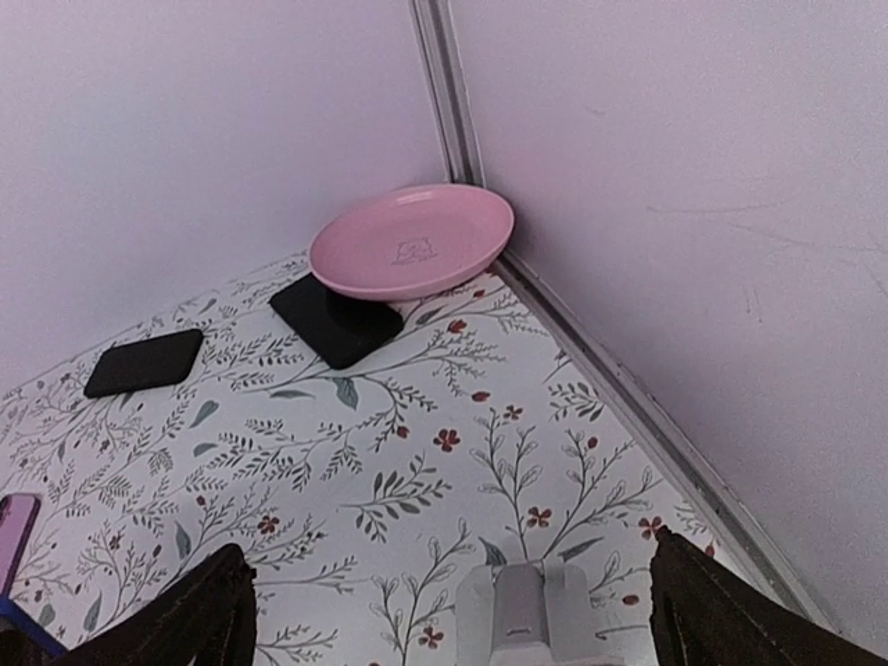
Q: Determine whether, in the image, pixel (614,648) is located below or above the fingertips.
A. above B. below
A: B.
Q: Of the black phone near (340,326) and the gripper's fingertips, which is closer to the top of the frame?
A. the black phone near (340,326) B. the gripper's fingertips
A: A.
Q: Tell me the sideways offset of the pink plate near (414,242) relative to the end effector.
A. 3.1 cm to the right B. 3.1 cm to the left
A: B.
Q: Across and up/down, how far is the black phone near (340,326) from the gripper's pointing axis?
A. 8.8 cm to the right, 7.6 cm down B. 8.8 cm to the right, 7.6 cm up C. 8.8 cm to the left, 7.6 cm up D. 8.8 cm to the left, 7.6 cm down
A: D.
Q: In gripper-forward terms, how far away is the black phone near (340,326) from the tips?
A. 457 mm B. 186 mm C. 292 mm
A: C.
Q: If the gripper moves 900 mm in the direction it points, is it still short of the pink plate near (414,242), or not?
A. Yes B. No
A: B.
